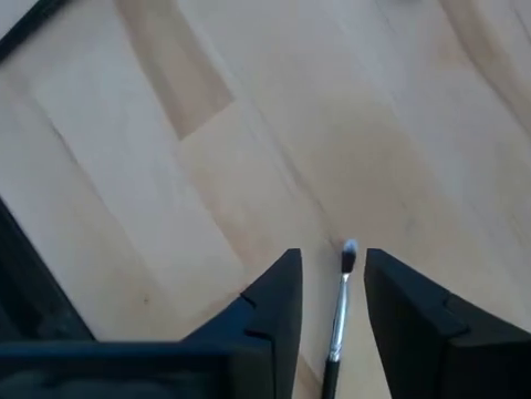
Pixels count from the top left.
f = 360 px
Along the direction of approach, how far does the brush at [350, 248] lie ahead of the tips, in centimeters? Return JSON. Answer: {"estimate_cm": 3.6}
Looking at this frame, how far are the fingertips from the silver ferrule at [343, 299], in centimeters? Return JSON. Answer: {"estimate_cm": 5.0}
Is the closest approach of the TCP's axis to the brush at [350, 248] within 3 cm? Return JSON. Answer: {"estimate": true}
